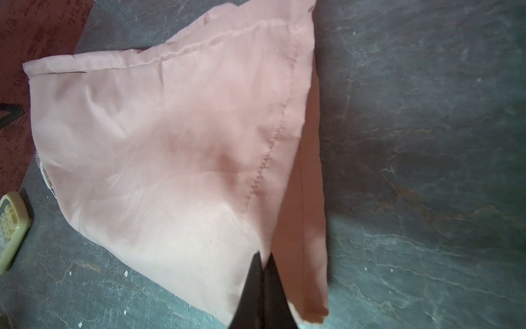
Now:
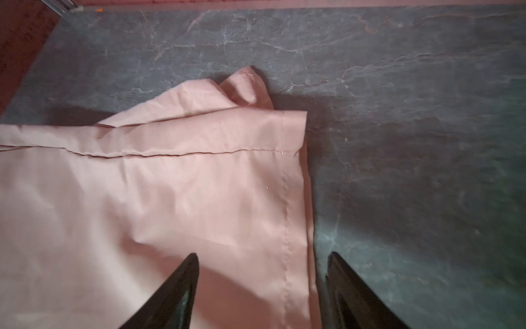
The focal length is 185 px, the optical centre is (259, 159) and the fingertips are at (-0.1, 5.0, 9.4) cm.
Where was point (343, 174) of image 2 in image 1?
[352, 62]
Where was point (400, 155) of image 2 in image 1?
[405, 33]
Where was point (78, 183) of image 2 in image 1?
[123, 91]
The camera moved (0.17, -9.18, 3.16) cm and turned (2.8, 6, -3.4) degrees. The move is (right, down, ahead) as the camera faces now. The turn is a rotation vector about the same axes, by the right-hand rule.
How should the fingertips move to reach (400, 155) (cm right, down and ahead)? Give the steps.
Match in image 1: (405, 33)
Lens distortion: small, but non-square pixels can throw off triangulation
Depth ≈ 16.3 cm
Right of the camera = (x - centre x) * depth / focal length = (400 - 259) * 16.3 / 185 = 12.4 cm
Down from the camera = (y - centre y) * depth / focal length = (155 - 159) * 16.3 / 185 = -0.4 cm
Offset = (right, down, depth) - fingertips = (12.4, -0.4, 16.3) - (-0.1, 5.0, 9.4) = (12.5, -5.4, 6.9) cm
Between the fingers? no
